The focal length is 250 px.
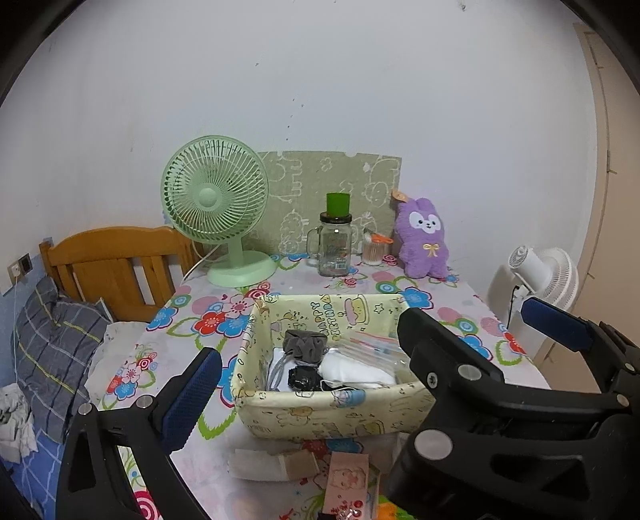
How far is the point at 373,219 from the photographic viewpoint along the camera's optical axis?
66.2cm

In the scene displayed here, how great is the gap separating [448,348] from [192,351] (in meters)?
0.378

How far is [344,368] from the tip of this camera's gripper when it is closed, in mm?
145

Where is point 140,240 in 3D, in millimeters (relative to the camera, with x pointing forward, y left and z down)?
(604, 565, -122)

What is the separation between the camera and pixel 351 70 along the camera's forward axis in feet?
1.501

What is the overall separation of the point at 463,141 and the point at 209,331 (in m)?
0.801

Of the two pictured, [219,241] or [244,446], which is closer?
[244,446]

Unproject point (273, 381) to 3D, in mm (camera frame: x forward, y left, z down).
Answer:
(295, 64, 132)

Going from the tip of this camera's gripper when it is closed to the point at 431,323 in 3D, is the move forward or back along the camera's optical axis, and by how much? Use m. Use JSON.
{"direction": "back", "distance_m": 0.047}

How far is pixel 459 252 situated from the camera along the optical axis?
2.349 feet

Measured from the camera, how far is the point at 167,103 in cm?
45.0

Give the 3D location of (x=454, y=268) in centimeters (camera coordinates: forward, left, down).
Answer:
(74.2, -44.3, -3.8)

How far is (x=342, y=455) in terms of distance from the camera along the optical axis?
21.0 cm

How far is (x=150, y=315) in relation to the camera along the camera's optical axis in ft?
2.436

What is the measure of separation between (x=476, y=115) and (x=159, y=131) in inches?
36.32

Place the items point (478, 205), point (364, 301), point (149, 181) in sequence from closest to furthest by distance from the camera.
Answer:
point (364, 301) < point (149, 181) < point (478, 205)

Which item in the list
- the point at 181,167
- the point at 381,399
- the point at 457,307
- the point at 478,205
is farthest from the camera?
the point at 478,205

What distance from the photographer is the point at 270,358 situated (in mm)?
318

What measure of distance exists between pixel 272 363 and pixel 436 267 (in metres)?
0.450

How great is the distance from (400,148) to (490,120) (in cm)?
34.6

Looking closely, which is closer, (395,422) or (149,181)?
(395,422)

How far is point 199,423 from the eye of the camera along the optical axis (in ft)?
0.776

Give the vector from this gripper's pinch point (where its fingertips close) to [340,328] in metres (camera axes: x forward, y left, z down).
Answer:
(0.204, -0.025, 0.033)

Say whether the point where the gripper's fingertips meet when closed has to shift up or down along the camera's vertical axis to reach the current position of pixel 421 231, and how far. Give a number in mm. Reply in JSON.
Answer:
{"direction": "up", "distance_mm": 153}

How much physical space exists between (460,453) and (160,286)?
0.861 m

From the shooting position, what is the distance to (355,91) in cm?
48.8

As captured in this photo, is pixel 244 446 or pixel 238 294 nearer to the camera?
pixel 244 446
